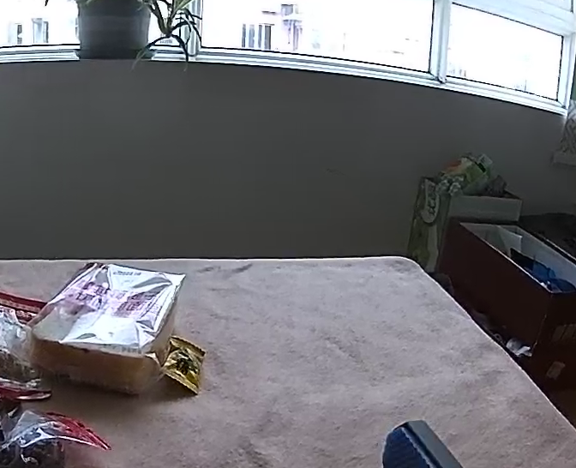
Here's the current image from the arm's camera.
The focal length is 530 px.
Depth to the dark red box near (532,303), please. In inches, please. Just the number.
29.0

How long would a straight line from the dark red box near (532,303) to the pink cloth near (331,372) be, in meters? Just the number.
0.507

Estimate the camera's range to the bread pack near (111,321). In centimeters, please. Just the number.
32.1

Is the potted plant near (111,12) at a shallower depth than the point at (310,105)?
Yes

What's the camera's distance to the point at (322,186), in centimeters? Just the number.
100.2

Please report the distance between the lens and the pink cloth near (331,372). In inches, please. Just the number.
14.3

